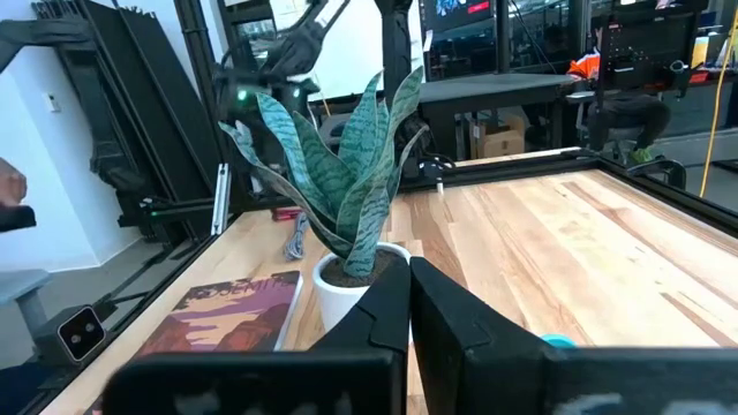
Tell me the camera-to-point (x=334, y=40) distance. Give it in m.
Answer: 2.85
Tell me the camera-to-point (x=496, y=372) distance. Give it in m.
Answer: 0.05
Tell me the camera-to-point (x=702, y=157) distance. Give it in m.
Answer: 3.01
